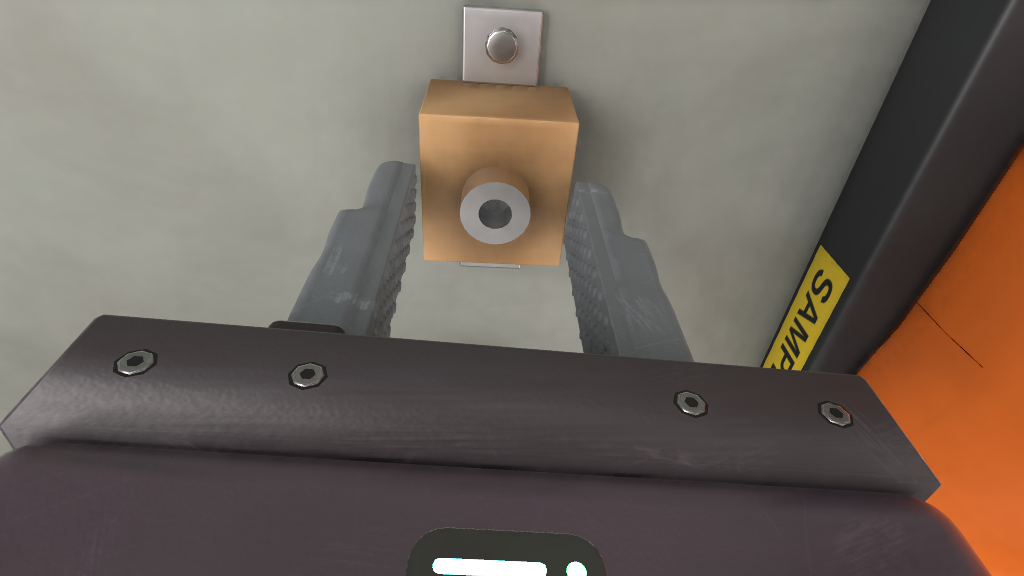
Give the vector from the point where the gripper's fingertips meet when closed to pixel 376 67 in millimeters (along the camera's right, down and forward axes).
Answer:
(-37, -44, 11)

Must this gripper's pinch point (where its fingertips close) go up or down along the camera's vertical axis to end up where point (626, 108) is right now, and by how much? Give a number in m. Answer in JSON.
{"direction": "up", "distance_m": 0.034}

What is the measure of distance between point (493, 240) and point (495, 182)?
0.061 feet

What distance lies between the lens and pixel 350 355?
0.243 ft

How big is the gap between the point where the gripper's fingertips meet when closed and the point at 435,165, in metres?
0.020

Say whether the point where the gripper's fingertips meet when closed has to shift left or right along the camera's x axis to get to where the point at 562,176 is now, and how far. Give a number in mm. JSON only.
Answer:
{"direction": "right", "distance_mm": 20}

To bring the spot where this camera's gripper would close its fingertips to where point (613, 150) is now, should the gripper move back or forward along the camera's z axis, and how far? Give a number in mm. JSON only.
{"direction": "forward", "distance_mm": 29}

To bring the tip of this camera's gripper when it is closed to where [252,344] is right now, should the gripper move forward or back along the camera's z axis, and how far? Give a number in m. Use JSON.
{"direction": "back", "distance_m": 0.089}

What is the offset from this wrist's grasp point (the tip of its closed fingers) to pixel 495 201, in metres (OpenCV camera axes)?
(0.001, -0.001, 0.004)

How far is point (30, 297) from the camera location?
8.82 inches

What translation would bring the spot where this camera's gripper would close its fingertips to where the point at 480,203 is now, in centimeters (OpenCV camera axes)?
(-0.3, 0.1, -0.7)

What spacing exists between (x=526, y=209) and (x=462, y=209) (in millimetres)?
18

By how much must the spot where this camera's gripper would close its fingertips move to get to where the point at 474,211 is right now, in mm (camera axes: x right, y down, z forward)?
(-5, 3, -6)

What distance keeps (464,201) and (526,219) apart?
1.8cm

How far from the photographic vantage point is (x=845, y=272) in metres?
0.196

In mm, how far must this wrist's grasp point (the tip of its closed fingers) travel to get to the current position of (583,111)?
48

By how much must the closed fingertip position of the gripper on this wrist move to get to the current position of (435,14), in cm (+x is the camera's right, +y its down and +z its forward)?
(-1.7, -5.6, 0.2)

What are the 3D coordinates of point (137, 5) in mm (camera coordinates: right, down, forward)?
(-109, -82, 161)

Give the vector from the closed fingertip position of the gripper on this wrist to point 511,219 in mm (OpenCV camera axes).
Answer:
(5, 5, -4)

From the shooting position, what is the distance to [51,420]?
0.061m
